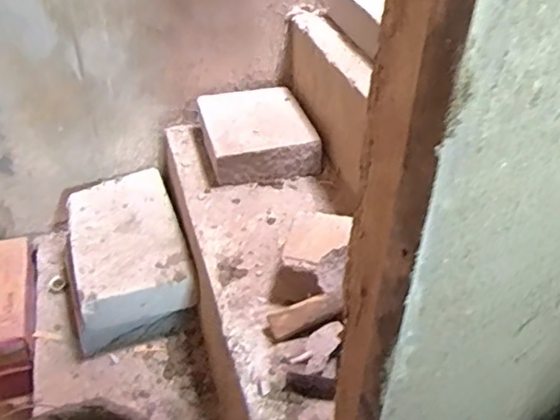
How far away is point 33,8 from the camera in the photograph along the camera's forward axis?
1030 mm

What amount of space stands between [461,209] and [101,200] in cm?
101.1

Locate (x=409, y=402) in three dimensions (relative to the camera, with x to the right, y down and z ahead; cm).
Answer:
(10.1, 14.9, 44.0)

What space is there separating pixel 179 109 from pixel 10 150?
34.8cm

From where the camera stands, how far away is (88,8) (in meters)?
1.048

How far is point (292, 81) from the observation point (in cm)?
126.5

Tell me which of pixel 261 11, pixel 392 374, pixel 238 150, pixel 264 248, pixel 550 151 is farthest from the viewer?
pixel 261 11

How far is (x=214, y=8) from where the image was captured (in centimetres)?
113.4

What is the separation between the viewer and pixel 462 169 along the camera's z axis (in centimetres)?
30.3

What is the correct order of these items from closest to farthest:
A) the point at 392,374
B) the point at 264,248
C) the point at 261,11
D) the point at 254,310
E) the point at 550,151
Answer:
the point at 550,151, the point at 392,374, the point at 254,310, the point at 264,248, the point at 261,11

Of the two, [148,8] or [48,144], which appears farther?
[48,144]

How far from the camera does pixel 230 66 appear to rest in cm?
124.4

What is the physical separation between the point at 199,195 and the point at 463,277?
2.501 ft

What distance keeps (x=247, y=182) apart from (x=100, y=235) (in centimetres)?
29.7

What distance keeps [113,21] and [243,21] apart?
0.256 meters

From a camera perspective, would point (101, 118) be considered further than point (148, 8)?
Yes

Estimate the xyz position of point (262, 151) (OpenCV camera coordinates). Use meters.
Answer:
(-0.032, -0.110, 1.073)

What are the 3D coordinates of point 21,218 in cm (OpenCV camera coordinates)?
(-57.2, 1.8, 130.6)

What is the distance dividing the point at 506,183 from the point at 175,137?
100.7 centimetres

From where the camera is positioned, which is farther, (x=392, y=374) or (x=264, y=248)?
(x=264, y=248)

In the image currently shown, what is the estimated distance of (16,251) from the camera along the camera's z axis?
1.249m

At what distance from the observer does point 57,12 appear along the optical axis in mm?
1040

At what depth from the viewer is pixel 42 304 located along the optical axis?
1.173m
